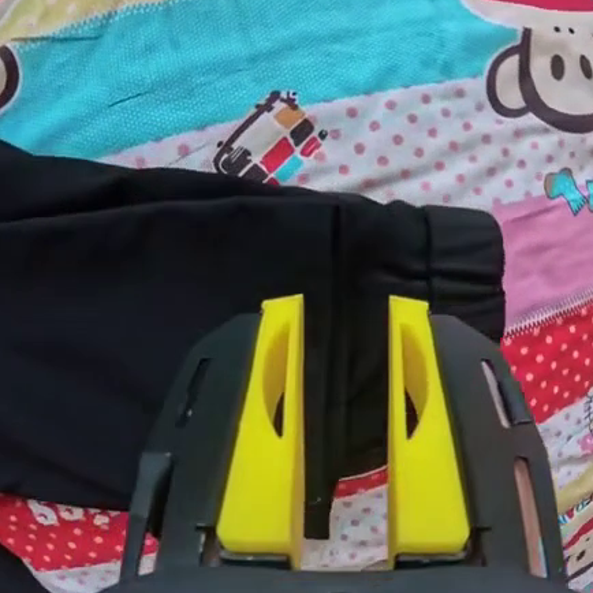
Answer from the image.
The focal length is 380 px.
depth to pixel 474,194 = 32.8 centimetres
depth to pixel 571,178 = 32.7 centimetres
depth to pixel 396,37 = 28.6 centimetres
depth to pixel 58,329 = 27.0 centimetres
